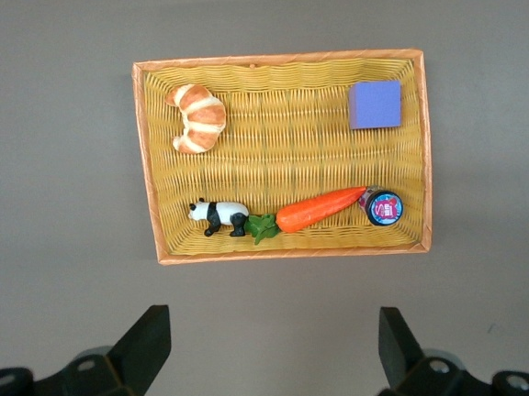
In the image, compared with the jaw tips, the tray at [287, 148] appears higher.
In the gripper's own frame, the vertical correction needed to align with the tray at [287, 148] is 97 millimeters up.
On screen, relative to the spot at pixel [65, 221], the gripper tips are lower.
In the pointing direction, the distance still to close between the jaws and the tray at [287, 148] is 393 millimeters.
